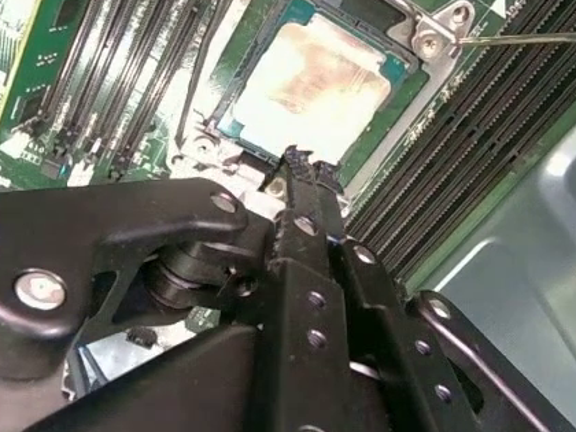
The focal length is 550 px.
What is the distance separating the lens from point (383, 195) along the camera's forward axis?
8.40 inches

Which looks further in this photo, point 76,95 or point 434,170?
point 434,170

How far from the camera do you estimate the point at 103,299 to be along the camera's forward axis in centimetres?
9.3

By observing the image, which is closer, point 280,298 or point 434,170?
point 280,298

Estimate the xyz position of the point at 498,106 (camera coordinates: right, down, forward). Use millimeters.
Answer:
(74, -38, 194)

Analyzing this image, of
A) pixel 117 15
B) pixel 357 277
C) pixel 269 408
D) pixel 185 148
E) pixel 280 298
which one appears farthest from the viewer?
pixel 185 148

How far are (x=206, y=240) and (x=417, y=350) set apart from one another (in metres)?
0.04

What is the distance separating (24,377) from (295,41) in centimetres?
13.7

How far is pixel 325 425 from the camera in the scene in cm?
6.7

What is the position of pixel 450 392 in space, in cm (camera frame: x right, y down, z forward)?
(2.6, 2.8, 8.8)

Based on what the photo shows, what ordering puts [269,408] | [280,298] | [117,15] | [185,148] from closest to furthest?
[269,408] → [280,298] → [117,15] → [185,148]

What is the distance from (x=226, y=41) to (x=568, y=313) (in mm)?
139

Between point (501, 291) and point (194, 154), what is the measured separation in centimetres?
12.3

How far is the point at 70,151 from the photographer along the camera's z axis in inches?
7.38

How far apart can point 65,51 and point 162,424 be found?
14.4cm

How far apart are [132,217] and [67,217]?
0.01m

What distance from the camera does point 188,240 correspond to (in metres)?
0.10

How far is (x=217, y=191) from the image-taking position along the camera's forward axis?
11.6 cm

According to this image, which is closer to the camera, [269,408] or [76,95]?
[269,408]

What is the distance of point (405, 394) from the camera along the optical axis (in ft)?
0.28

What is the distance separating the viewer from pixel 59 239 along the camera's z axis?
77 mm

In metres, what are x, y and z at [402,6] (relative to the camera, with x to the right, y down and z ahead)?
(0.036, -0.066, 0.173)

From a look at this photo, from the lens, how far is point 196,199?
109mm
